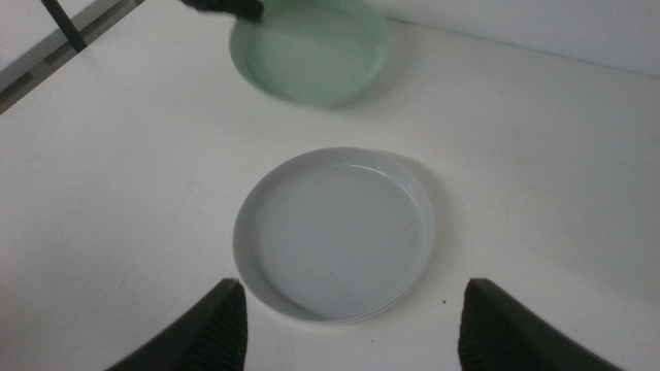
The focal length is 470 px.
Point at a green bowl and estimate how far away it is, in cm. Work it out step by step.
Pixel: (307, 55)
Endpoints: (231, 53), (387, 53)
Size in pixels = 387 - 231 = 156 px
True size ≈ 18.8 cm
Depth = focal length · true size / size in pixels = 470 · 18.8 / 156 = 56.6 cm
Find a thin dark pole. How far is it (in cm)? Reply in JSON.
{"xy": [63, 21], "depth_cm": 66.9}
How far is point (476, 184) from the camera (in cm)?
46.8
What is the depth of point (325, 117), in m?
0.56
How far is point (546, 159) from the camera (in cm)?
47.4
